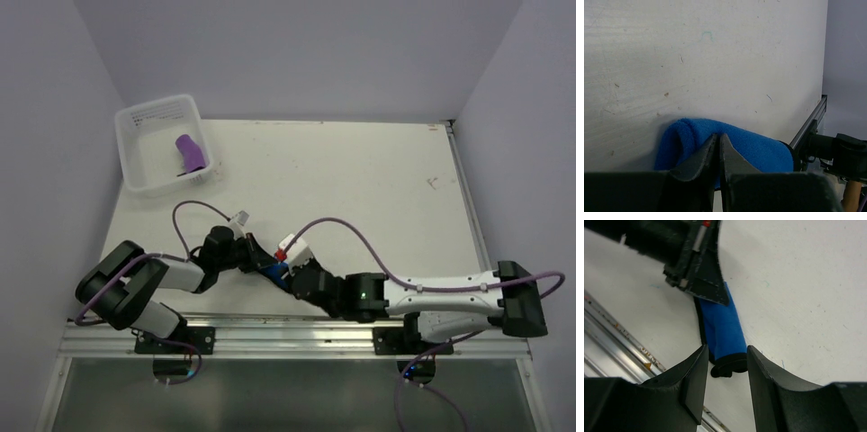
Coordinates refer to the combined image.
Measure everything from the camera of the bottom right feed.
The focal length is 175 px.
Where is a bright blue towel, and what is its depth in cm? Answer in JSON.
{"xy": [722, 328], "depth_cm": 25.2}
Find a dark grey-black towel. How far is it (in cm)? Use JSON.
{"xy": [727, 367], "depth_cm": 23.0}
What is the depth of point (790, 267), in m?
0.328
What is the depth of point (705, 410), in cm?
27.3
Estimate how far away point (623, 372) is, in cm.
26.5
